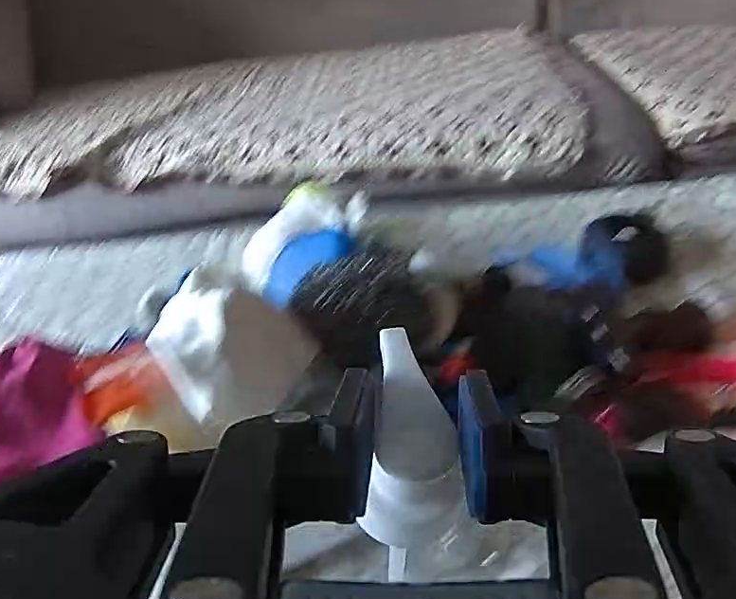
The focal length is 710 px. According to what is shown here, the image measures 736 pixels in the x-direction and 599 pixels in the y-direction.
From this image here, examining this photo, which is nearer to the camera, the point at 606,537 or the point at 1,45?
the point at 606,537

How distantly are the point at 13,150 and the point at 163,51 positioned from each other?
51.4 centimetres

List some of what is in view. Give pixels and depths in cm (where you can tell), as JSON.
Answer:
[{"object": "grey sofa", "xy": [396, 10], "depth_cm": 134.9}, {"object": "blue-and-white toy", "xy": [301, 247]}, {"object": "small bottle", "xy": [410, 427], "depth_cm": 13.8}]

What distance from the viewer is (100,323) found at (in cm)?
45.1

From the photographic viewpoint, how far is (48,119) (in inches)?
41.49

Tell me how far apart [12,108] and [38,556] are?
1328 millimetres

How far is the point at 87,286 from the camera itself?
1.625ft

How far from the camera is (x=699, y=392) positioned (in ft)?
1.039

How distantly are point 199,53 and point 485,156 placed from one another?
2.537 ft

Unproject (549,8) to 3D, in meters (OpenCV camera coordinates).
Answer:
(0.375, -0.605, 1.361)

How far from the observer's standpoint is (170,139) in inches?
35.45

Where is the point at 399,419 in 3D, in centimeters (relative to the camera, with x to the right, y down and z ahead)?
(0.6, 2.4, 13.9)

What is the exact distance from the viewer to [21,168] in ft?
2.855

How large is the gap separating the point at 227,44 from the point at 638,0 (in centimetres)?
88.1

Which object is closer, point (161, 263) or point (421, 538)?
point (421, 538)

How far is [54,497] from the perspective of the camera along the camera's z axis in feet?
0.277

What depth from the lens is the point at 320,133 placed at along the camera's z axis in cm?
87.5

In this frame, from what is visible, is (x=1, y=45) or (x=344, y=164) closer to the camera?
(x=344, y=164)
